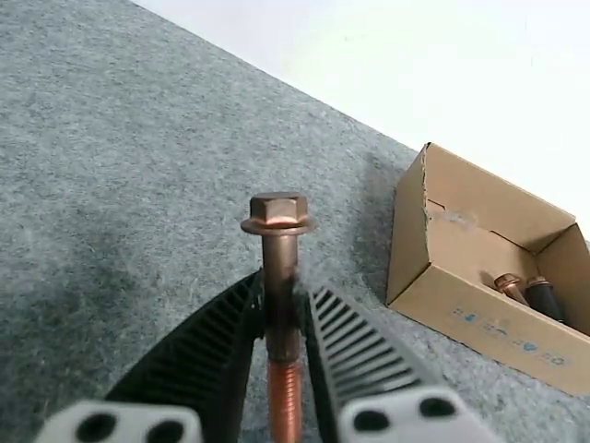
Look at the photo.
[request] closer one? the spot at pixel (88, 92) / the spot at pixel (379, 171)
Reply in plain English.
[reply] The spot at pixel (88, 92).
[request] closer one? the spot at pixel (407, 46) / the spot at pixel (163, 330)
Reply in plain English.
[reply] The spot at pixel (163, 330).
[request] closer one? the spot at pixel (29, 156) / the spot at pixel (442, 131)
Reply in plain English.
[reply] The spot at pixel (29, 156).
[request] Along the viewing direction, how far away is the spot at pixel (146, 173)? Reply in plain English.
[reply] Approximately 28 centimeters.
